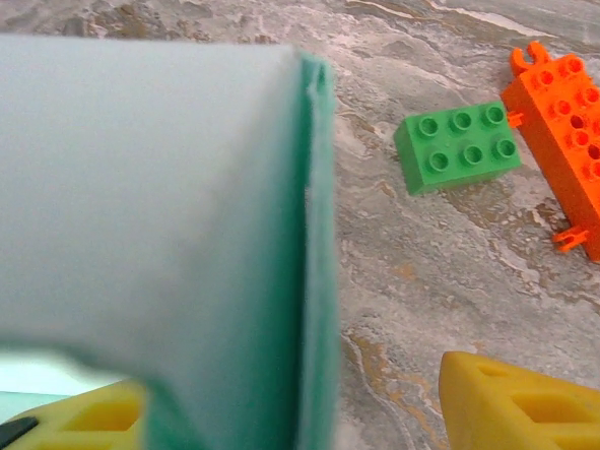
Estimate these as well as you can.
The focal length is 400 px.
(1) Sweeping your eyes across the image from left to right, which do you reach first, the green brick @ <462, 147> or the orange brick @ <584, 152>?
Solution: The green brick
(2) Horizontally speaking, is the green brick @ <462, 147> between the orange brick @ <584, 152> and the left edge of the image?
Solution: Yes
